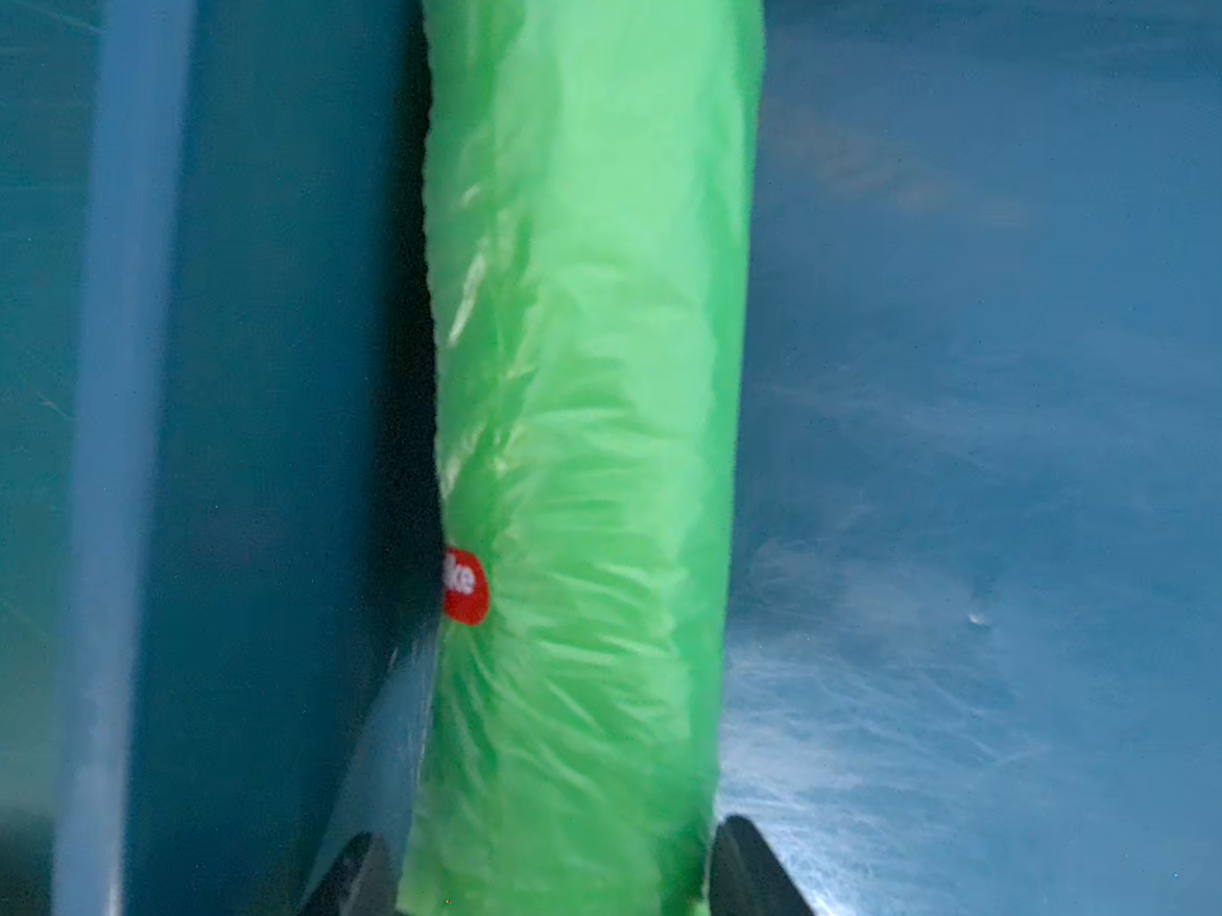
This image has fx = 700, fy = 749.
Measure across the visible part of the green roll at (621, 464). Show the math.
Real size: about 3.6 cm
Edge pixels: (438, 460), (734, 468)
Apparent size = sqrt((734 - 438)^2 + (468 - 460)^2) = 296 px
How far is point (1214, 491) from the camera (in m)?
0.113
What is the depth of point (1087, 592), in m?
0.117
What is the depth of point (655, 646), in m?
0.082
